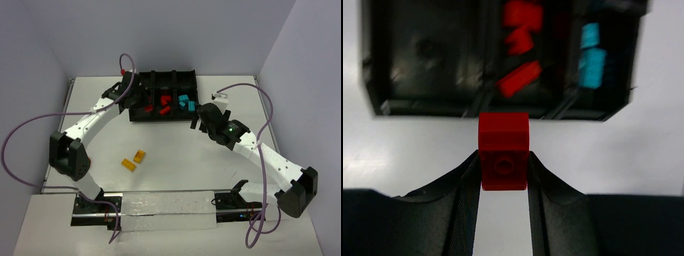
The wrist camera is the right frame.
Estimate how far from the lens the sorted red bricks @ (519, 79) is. 29.4 centimeters
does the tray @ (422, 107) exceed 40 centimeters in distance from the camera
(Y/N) N
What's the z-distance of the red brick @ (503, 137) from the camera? 12.8 centimeters
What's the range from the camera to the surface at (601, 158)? 43.4 centimeters
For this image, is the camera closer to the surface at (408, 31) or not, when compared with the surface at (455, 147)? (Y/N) Y
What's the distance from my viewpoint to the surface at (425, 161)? 29.8 centimeters
